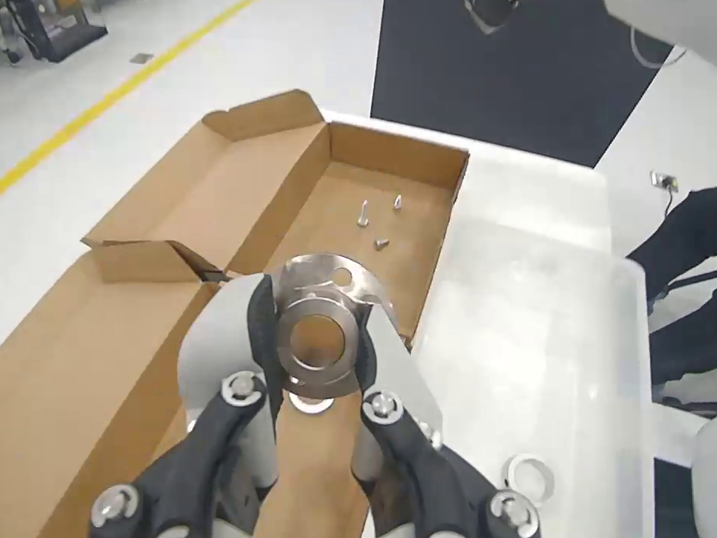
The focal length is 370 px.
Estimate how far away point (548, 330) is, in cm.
43.1
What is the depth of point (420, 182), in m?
0.567
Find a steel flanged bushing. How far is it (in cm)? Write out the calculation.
Position in the image: (322, 294)
Opposite edges: (331, 254), (339, 397)
Span in pixels = √((339 − 331)² + (397 − 254)²) = 143 px
True span ≈ 5.1 cm
Distance from the camera = focal length × true span / span in pixels = 370 × 5.1 / 143 = 13.2 cm
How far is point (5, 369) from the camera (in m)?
0.439
